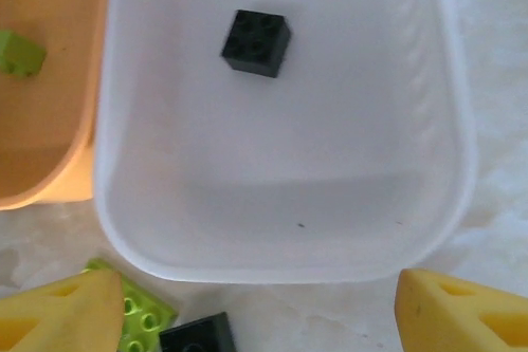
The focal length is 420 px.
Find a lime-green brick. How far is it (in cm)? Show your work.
Position in the image: (16, 55)
Edge pixels: (0, 70), (18, 35)
Size in the image = √((18 − 0)² + (70 − 35)²) = 39 px
Actual size ≈ 2.8 cm
Depth = focal length × actual size / size in the image = 420 × 2.8 / 39 = 30.2 cm
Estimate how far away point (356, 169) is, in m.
0.222
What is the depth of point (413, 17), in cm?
22.4
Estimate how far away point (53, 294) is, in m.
0.077
